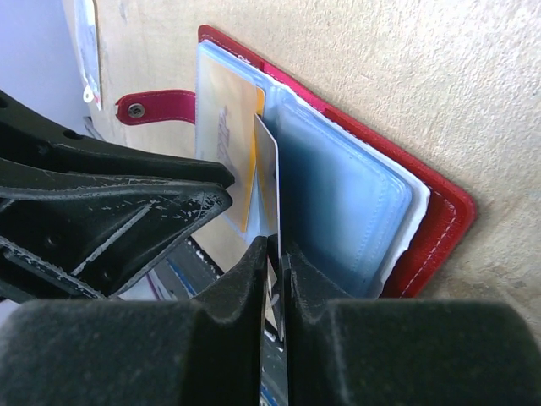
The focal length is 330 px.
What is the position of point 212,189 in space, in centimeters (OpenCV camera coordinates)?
(-2.9, -0.8, 15.2)

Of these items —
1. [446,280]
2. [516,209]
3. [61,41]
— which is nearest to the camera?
[516,209]

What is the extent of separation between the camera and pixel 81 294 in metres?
0.16

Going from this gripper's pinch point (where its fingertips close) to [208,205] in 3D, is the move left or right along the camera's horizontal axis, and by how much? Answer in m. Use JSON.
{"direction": "left", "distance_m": 0.031}

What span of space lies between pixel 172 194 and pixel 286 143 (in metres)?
0.06

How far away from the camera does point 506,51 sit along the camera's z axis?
0.07 m

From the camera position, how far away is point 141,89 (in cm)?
29.9

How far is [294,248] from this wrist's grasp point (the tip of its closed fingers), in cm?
2.6

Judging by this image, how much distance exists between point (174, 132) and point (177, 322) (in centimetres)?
25.0

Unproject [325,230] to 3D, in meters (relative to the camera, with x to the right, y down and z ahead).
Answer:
(0.019, 0.009, 0.126)

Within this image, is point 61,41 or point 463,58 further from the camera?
point 61,41

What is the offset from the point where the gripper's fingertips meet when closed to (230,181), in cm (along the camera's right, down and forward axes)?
(-2.2, -2.9, 2.2)

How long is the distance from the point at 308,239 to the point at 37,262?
0.12 metres

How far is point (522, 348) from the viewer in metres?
0.03

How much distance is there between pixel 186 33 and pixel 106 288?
150 millimetres

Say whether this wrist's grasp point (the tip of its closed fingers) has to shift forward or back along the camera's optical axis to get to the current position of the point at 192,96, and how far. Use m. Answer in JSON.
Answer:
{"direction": "forward", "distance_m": 0.057}

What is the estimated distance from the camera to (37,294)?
15.1 cm

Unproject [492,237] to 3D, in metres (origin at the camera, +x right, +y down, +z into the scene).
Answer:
(0.057, 0.008, 0.086)

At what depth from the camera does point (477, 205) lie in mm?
87

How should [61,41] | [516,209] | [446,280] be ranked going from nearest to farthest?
[516,209]
[446,280]
[61,41]

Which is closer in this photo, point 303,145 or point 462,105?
point 462,105

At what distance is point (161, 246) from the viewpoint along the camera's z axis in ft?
0.54

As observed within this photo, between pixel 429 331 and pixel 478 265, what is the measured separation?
2.84 inches

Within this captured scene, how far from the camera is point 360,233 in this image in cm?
11.0

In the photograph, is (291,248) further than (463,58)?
Yes

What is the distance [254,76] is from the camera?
0.467 feet

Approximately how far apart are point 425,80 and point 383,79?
0.01m
